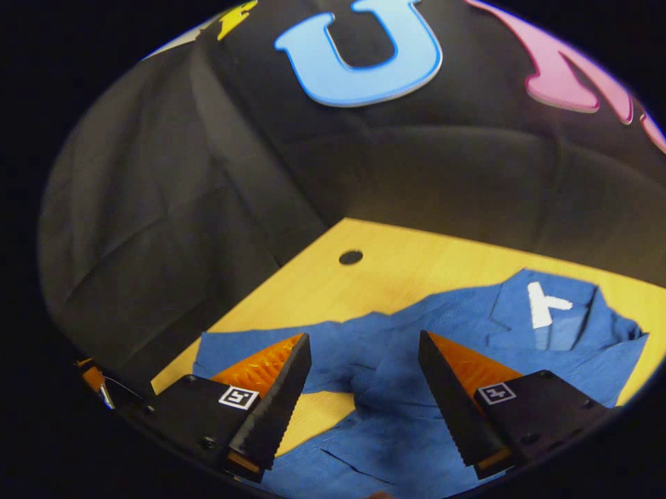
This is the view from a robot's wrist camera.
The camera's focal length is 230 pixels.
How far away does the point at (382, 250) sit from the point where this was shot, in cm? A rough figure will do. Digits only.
47
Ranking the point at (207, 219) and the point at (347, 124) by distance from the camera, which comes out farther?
point at (207, 219)
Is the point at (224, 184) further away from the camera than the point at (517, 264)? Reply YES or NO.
YES
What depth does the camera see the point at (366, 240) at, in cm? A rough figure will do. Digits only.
51
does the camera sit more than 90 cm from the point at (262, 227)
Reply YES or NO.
NO
